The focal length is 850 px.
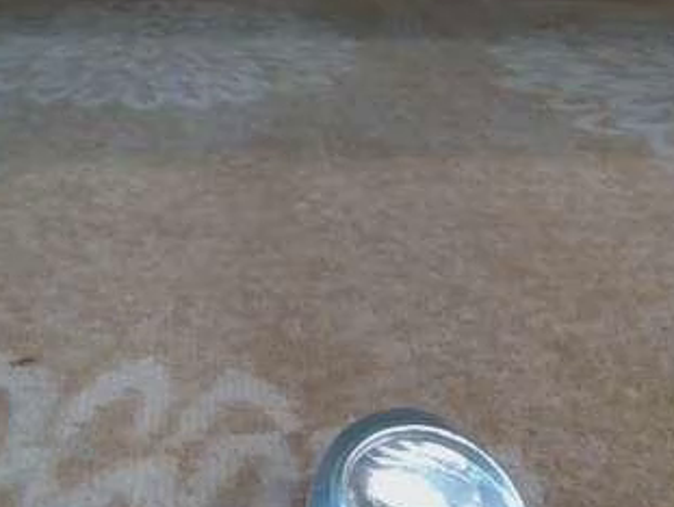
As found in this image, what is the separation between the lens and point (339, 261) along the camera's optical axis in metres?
0.40

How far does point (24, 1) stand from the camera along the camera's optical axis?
83.9 cm

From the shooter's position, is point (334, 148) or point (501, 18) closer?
point (334, 148)

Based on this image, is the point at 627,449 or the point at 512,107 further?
the point at 512,107

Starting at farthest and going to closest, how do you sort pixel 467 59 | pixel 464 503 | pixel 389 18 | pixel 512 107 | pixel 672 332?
pixel 389 18 → pixel 467 59 → pixel 512 107 → pixel 672 332 → pixel 464 503

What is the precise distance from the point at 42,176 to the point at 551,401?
305 millimetres

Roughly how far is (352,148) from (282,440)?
281 mm

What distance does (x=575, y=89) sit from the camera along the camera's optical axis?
0.68 m

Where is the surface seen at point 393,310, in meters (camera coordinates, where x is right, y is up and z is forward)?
(0.024, -0.025, 0.362)

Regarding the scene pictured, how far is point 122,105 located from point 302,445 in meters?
0.37

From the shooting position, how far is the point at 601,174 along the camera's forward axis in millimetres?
516

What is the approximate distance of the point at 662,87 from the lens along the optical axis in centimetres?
69.6

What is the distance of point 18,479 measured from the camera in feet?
0.86

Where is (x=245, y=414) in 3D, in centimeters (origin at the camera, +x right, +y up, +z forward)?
(-3.2, -5.7, 29.6)

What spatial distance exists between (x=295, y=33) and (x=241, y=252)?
0.43 meters

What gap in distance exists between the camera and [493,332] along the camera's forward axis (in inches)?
13.82

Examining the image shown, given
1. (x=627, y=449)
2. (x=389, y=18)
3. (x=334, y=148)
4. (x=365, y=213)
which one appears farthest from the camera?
(x=389, y=18)

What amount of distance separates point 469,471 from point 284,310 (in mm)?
156

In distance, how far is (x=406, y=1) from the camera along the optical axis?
0.94 meters

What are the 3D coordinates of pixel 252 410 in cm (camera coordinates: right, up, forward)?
(-3.0, -5.6, 29.8)

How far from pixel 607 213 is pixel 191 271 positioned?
23.0cm

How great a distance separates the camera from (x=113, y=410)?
0.966 feet
